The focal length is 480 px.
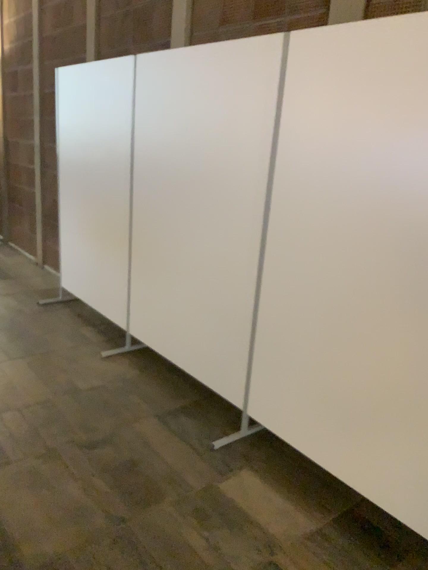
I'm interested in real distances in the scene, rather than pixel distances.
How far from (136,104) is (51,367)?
5.71 ft

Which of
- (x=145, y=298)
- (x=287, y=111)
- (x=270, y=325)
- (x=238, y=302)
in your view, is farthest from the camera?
(x=145, y=298)

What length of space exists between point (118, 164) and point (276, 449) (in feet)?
6.74

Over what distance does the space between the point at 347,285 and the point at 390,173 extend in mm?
454

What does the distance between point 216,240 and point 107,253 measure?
1269 mm

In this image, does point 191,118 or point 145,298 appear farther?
point 145,298

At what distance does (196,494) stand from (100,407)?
851mm

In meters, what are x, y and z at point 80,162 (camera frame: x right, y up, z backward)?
(-1.03, 0.93, -3.69)

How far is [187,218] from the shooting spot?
2.69 meters

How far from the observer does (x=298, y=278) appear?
82.9 inches

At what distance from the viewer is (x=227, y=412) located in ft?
8.97

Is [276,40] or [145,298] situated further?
[145,298]

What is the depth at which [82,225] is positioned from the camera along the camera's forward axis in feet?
12.5

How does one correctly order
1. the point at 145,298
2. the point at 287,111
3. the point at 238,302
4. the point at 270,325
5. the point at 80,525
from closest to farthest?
the point at 80,525 < the point at 287,111 < the point at 270,325 < the point at 238,302 < the point at 145,298

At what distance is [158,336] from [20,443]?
3.46ft

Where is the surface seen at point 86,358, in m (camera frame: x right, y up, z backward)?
(-0.87, -0.51, -3.25)

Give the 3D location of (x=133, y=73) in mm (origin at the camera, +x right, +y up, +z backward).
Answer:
(-489, 1266, -2896)

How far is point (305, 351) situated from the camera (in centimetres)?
212

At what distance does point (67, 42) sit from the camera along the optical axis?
169 inches

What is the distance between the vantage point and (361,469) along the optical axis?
1956mm

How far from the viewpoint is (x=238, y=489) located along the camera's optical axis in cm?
213

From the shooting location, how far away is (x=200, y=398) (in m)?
2.87

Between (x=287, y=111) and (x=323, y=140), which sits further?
(x=287, y=111)
